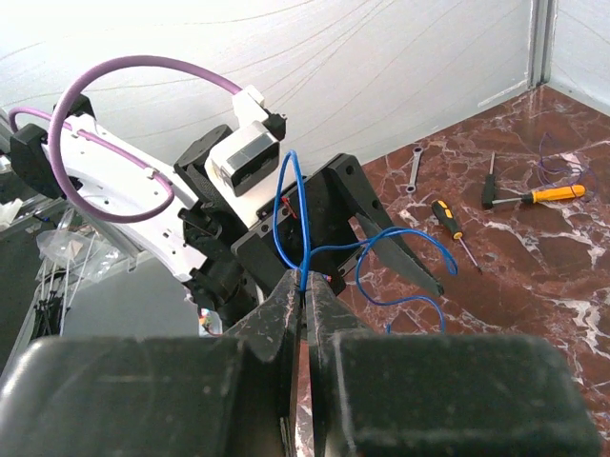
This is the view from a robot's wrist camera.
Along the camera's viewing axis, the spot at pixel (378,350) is 3 cm out.
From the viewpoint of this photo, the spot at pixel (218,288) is 55 cm away.
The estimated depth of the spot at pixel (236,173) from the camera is 25 cm.
